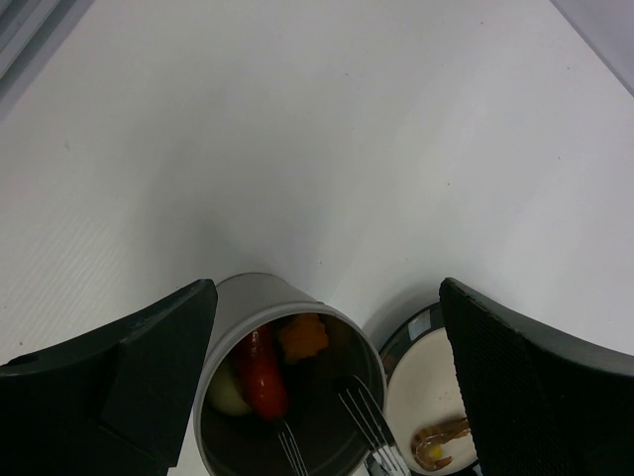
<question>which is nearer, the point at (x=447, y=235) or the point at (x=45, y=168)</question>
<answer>the point at (x=45, y=168)</answer>
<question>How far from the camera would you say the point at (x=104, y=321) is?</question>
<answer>0.306 metres</answer>
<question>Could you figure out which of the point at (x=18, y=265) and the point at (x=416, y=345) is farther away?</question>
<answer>the point at (x=416, y=345)</answer>
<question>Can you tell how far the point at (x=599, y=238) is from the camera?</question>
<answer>0.482 metres</answer>
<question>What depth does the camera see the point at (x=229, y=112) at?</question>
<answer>0.331 metres</answer>
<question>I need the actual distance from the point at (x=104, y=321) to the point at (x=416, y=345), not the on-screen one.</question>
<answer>0.282 metres</answer>
